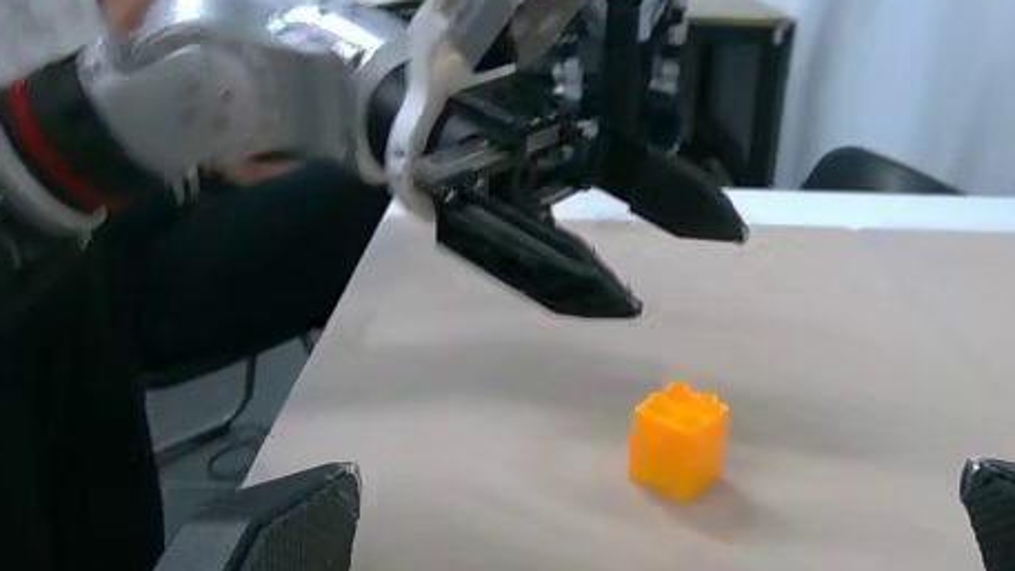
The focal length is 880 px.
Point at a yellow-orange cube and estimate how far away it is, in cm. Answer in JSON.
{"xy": [682, 423], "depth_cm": 36.5}
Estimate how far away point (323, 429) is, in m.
0.411
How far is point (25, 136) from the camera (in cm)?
33.1
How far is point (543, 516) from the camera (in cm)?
36.1
